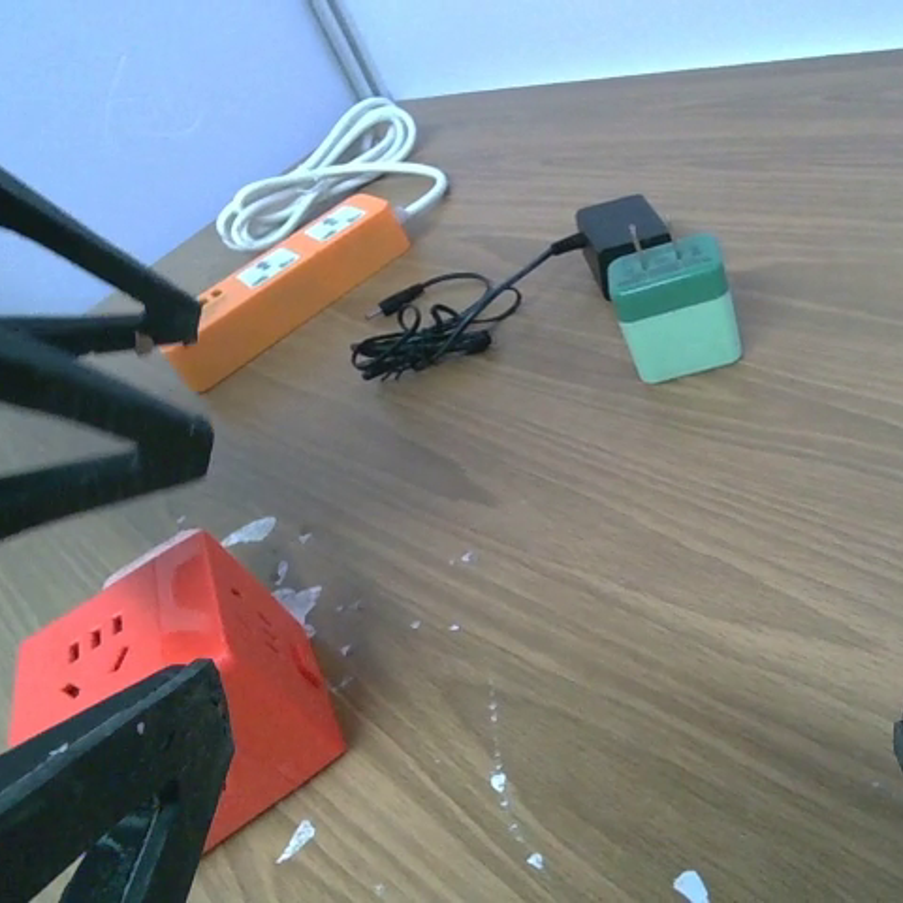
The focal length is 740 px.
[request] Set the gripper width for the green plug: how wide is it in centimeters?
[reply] 4.0 cm.
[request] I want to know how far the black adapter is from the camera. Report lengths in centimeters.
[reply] 32.8 cm.
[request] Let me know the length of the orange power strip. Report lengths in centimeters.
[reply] 15.6 cm.
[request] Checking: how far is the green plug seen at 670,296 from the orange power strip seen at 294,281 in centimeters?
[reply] 26.0 cm.
